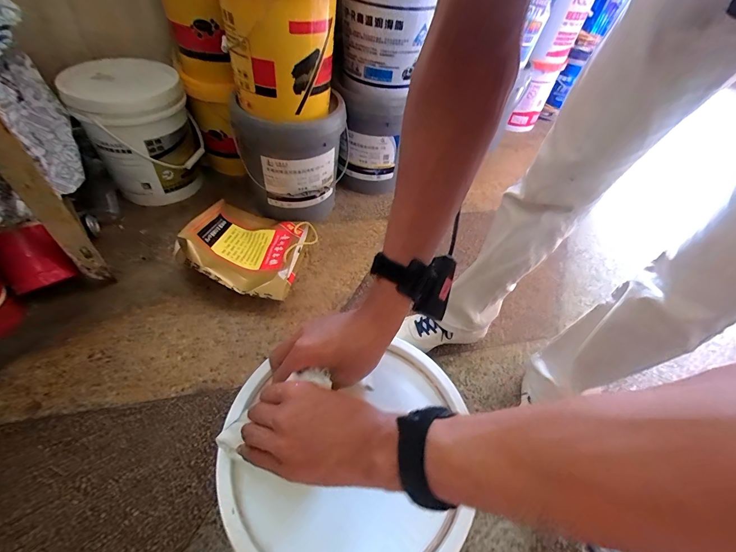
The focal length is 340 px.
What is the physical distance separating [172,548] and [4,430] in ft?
1.31

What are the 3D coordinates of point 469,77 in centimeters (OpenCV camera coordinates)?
(8.1, -15.8, 26.8)

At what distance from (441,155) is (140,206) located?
1056 mm

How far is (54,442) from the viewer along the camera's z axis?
0.62m

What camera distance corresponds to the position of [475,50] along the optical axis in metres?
0.26

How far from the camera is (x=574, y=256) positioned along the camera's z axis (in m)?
1.08

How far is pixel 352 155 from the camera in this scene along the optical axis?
3.468 feet

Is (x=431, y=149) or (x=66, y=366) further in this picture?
(x=66, y=366)

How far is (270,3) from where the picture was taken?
2.054 feet

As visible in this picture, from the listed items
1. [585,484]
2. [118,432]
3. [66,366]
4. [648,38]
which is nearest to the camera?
[585,484]

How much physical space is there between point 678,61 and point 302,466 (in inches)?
23.02

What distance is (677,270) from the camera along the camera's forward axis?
440mm

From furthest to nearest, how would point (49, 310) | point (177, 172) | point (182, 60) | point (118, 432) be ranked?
1. point (177, 172)
2. point (182, 60)
3. point (49, 310)
4. point (118, 432)

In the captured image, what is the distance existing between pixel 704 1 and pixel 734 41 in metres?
0.05

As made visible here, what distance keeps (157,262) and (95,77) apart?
50.4 cm

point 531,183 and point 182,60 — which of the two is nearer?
point 531,183

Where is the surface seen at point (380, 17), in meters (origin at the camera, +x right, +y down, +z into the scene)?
(0.030, -0.626, 0.813)

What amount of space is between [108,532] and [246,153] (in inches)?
31.84

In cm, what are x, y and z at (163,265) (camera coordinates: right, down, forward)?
(-54.9, -2.9, 90.3)

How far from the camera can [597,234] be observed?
3.655ft

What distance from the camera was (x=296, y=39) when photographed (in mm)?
694

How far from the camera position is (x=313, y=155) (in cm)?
88.5

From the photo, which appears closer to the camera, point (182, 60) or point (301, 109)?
point (301, 109)
